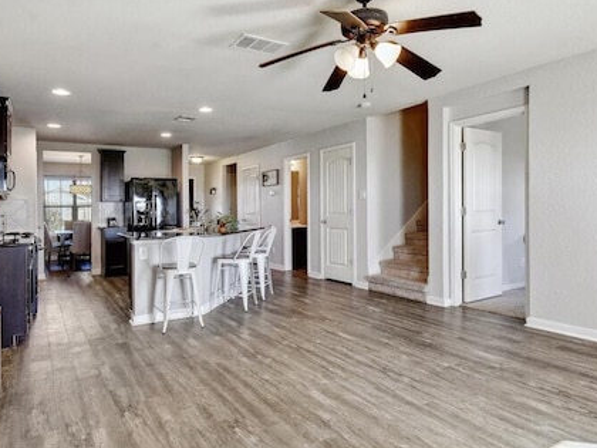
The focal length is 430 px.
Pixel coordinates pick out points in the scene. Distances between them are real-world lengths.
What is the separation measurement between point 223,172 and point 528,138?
25.8 ft

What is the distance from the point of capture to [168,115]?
5785 millimetres

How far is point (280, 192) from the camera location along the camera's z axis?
8.23 metres

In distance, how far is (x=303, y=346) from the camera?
149 inches

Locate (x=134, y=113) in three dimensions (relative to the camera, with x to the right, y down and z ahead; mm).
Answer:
(-2187, -1478, 5562)

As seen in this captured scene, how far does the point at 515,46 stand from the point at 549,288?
2.24m

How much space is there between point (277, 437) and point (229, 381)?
802 mm

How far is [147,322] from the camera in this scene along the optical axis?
15.0ft

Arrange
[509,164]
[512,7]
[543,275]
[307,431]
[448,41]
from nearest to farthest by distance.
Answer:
[307,431] → [512,7] → [448,41] → [543,275] → [509,164]

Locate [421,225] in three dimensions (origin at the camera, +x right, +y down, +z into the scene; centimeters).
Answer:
(189, 1, 667)

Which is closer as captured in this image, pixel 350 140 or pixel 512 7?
pixel 512 7

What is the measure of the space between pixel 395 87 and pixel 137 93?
2866 mm

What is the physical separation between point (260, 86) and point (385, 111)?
2186 millimetres

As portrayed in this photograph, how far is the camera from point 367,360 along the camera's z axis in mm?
3448

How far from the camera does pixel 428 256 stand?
5.59m

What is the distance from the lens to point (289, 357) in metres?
3.51

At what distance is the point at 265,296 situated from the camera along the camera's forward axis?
19.2 ft

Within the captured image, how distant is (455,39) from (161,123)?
439 centimetres

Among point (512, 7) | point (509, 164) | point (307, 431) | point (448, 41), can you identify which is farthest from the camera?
point (509, 164)

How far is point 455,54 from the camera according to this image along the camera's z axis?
12.1 ft

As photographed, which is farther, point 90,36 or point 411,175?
point 411,175

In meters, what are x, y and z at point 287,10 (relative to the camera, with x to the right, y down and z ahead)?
(-0.07, -1.41, 2.77)

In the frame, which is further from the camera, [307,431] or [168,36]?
[168,36]
